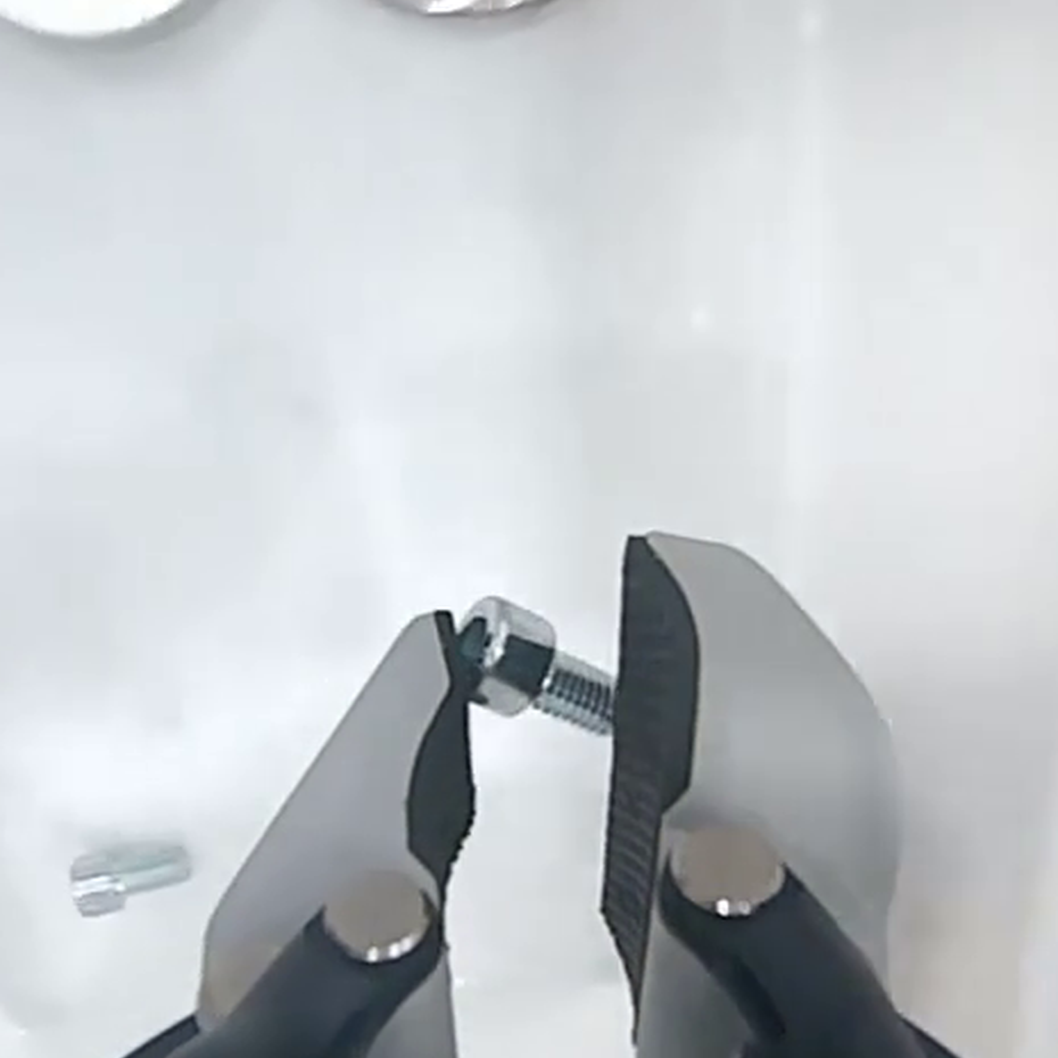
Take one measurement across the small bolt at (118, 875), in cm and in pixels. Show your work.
Actual span ≈ 2.6 cm
Endpoints: (72, 891), (188, 852)
Apparent span = √((188 − 72)² + (891 − 852)²) = 122 px
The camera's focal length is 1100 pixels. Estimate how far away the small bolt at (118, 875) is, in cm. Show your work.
Distance = focal length × actual span / apparent span = 1100 × 2.6 / 122 = 23.4 cm
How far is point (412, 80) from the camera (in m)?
0.17
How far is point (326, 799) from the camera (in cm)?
9.9
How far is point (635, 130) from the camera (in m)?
0.18
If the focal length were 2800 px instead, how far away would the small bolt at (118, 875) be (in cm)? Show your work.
Distance = focal length × actual span / apparent span = 2800 × 2.6 / 122 = 59.7 cm
